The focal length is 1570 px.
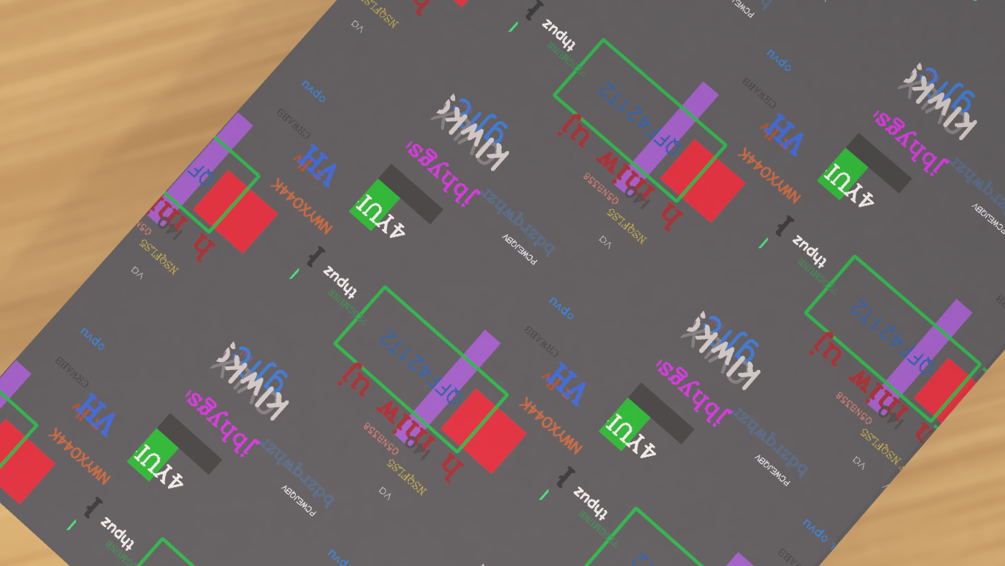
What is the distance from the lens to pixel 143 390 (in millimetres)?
294

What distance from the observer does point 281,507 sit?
11.49 inches

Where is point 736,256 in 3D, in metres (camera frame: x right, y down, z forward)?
(0.044, -0.005, 0.294)

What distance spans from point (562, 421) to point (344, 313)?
0.045 m

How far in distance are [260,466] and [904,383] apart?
0.121 meters

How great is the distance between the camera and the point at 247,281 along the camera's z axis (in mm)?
295

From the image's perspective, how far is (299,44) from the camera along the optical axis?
29.8 centimetres

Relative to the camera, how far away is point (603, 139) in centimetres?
29.6

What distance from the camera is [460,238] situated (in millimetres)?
295

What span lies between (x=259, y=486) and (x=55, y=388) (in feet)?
0.139

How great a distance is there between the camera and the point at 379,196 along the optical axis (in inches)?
11.63

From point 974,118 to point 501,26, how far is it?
90 mm

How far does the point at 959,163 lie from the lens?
0.966 ft

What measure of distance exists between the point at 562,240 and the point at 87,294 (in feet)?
0.294

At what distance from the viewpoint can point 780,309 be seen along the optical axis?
0.962 feet

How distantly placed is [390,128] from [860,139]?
88 millimetres

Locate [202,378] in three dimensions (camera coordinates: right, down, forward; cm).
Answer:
(-5.6, 1.8, 29.4)

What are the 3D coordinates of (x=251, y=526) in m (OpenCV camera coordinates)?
(-0.047, 0.045, 0.292)
